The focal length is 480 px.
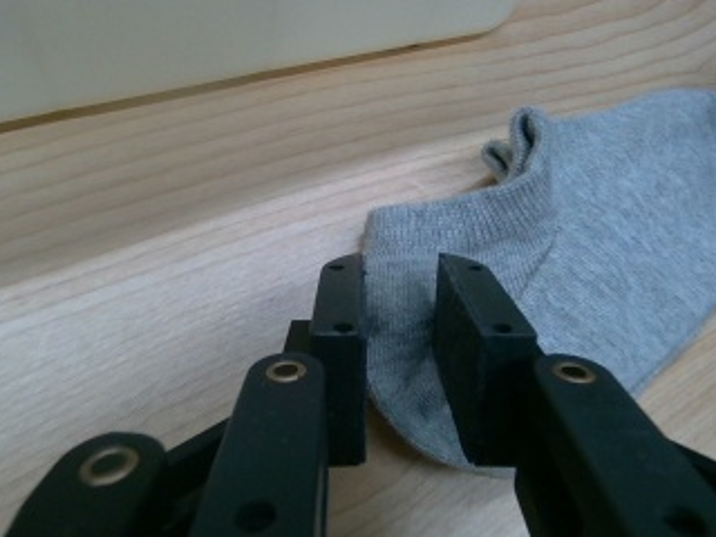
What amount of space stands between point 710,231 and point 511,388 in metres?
0.13

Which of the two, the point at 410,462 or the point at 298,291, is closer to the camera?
the point at 410,462

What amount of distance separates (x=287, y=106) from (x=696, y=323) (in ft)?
0.44

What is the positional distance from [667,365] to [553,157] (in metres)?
0.07

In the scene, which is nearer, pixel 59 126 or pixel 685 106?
pixel 59 126

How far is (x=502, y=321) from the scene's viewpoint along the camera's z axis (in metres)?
0.07

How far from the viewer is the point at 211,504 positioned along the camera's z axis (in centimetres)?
4.7

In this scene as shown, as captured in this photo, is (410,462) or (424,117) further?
(424,117)

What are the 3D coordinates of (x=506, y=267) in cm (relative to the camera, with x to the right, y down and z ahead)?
(3.7, 0.0, 12.0)

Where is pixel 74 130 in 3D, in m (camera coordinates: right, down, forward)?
(-0.075, -0.036, 0.126)

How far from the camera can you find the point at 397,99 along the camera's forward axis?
16.0cm

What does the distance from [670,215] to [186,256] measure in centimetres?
14.9

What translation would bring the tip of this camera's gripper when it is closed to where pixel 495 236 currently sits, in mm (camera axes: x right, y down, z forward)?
(26, -14, 11)

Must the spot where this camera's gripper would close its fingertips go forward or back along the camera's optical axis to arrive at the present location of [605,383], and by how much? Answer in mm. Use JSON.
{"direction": "back", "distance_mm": 48}

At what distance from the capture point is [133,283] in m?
0.11

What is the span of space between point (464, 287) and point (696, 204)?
126 millimetres

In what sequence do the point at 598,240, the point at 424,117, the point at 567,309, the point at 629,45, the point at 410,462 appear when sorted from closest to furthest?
1. the point at 410,462
2. the point at 567,309
3. the point at 598,240
4. the point at 424,117
5. the point at 629,45

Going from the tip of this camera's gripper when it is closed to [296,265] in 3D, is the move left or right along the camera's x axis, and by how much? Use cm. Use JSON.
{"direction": "left", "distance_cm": 2.4}

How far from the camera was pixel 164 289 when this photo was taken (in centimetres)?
11.2

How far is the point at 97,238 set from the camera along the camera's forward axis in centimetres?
11.4

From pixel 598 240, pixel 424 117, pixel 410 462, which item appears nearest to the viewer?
pixel 410 462

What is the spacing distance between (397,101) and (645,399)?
0.367 ft

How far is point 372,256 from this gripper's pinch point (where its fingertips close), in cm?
1.1

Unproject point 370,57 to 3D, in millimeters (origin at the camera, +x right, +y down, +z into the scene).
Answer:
(4, -73, 167)

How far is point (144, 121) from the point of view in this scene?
0.437ft

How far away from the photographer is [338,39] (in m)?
0.15

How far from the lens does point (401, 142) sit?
0.15 m
